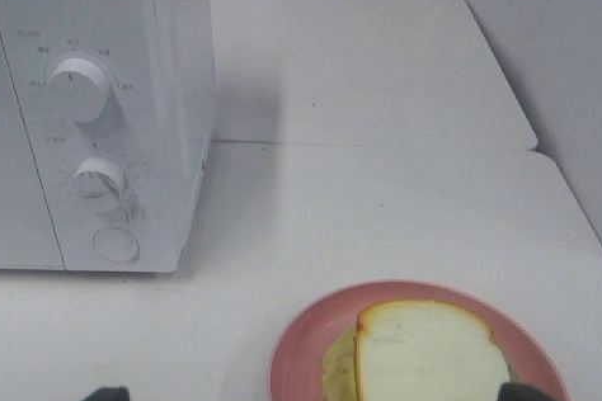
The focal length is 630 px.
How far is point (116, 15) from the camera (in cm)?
39.7
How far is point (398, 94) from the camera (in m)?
0.83
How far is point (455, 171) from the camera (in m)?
0.71
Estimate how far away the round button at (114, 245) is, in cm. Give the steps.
Physical size ≈ 3.5 cm
Opposite edges: (94, 245), (137, 245)
Apparent size = 137 − 94 = 43 px
Distance from the camera = focal length × physical size ÷ apparent size = 630 × 3.5 ÷ 43 = 51.3 cm
